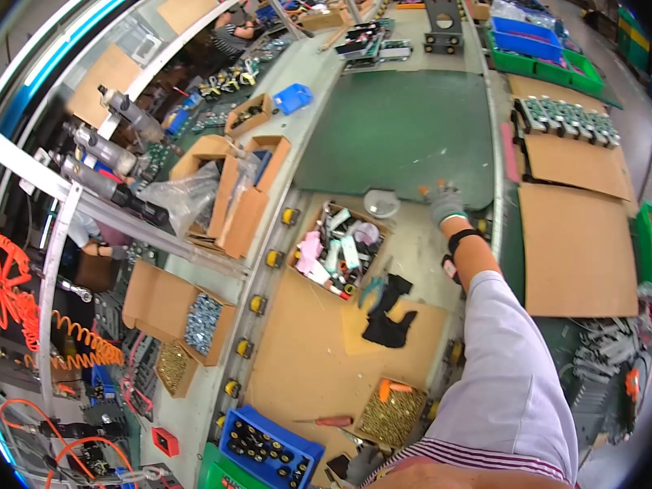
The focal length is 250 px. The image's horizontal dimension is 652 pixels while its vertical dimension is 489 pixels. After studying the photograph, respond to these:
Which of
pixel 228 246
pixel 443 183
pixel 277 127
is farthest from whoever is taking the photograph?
pixel 277 127

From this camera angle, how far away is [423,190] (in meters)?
0.573

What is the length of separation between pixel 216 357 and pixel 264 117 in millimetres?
947

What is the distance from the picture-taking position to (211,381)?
2.103 ft

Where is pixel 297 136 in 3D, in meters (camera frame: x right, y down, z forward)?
(-0.106, -0.400, 0.866)

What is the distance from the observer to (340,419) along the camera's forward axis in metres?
0.527

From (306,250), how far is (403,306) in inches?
12.27

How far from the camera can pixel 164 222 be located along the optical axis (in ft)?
1.356

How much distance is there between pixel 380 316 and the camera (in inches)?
23.53

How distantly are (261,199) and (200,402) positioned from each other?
0.717m

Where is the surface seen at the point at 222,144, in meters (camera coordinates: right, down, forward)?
(-0.407, -0.394, 0.868)

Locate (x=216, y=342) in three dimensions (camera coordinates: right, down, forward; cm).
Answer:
(-32.8, 29.8, 66.3)

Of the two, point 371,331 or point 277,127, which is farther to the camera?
point 277,127

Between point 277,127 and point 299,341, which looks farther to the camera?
point 277,127

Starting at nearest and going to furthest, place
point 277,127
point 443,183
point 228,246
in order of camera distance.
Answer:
point 443,183
point 228,246
point 277,127

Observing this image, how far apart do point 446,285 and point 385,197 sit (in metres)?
0.311

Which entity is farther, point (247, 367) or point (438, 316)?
point (247, 367)

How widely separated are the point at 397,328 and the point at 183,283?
0.663 meters

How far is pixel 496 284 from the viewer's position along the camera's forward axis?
276 millimetres

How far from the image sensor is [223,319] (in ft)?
2.212

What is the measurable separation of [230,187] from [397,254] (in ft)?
1.530

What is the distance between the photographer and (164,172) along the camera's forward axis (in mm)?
1319

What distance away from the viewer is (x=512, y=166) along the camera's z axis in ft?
1.686
